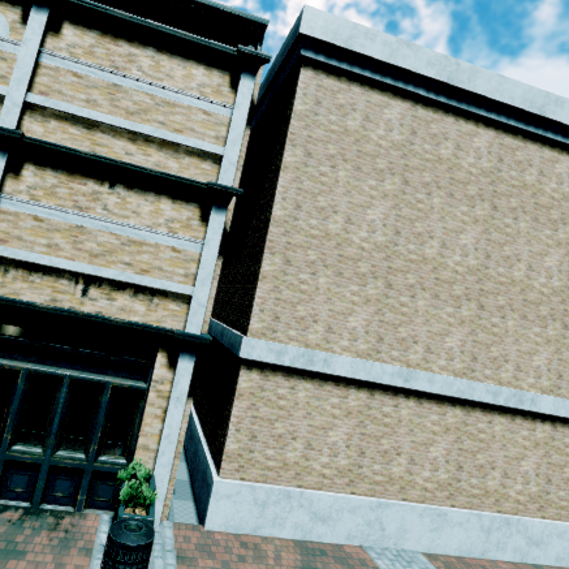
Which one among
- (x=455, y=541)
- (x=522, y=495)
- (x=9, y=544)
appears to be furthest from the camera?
(x=522, y=495)

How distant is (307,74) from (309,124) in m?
1.09

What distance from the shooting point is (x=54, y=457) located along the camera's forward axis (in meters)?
7.25

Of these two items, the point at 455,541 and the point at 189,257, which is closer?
the point at 189,257

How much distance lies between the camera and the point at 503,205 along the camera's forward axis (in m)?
10.1

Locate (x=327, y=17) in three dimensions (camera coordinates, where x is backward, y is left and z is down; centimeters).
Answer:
(-848, -89, -565)

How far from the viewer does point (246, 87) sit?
7997mm

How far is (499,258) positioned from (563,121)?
3687mm

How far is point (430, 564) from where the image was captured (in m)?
8.82

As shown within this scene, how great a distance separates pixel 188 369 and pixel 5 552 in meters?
3.64

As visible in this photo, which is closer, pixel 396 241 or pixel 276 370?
pixel 276 370

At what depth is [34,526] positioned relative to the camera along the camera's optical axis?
6614 mm

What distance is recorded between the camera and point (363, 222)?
29.6 ft

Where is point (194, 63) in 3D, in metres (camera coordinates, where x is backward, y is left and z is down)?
(-7.82, 1.80, -4.43)

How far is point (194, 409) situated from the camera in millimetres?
12227

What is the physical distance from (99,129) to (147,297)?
328cm

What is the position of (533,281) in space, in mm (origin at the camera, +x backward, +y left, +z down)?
(-10364, -5676, -128)

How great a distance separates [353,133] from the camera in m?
8.95

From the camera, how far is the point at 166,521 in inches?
305

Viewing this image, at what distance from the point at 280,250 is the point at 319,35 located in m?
4.58

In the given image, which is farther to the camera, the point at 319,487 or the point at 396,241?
the point at 396,241

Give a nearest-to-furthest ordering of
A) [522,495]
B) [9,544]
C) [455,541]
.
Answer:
1. [9,544]
2. [455,541]
3. [522,495]

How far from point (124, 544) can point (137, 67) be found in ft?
25.6
